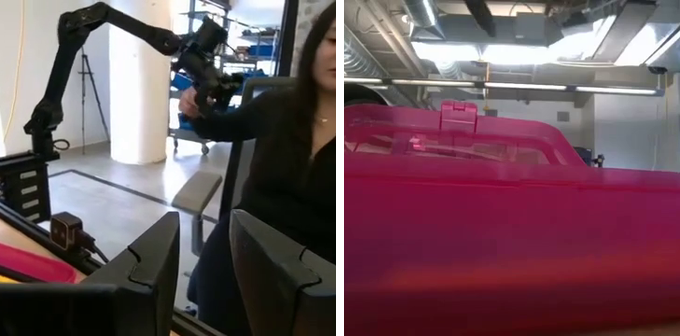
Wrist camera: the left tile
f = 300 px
> how far r the fingers from the box seen at (10, 257)
392 millimetres
